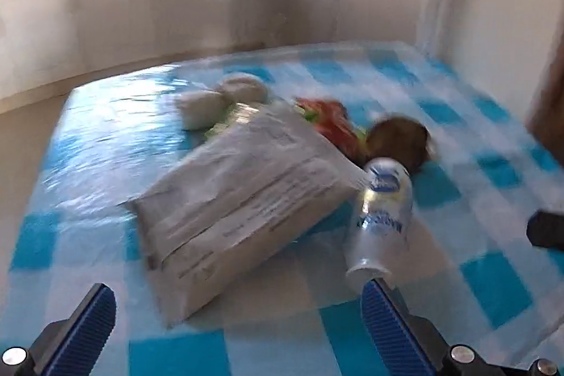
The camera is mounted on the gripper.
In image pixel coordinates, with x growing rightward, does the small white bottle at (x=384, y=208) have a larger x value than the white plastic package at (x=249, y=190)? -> yes
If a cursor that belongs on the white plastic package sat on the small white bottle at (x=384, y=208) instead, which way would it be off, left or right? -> right
